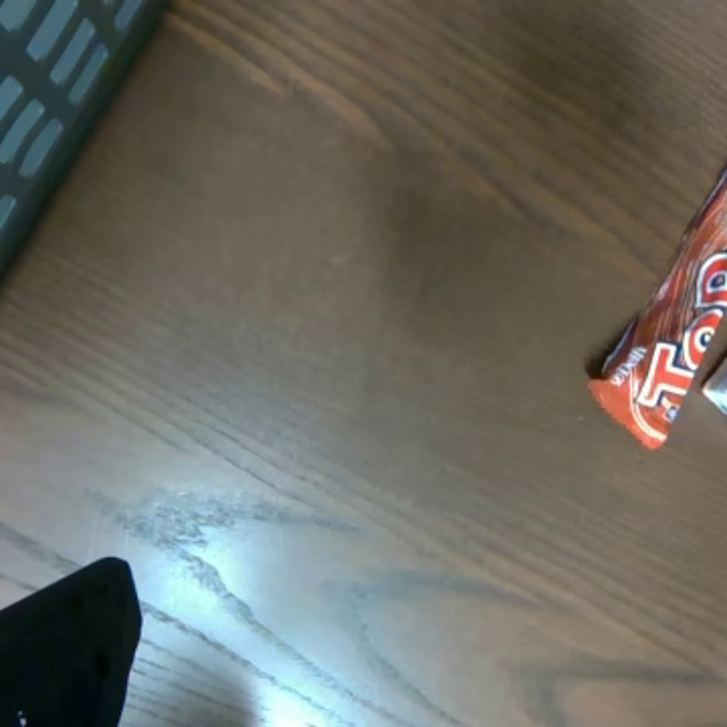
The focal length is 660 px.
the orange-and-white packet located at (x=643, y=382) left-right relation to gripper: right
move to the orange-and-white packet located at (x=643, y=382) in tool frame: right by 3.8 inches; down by 3.2 inches; forward by 8.8 inches
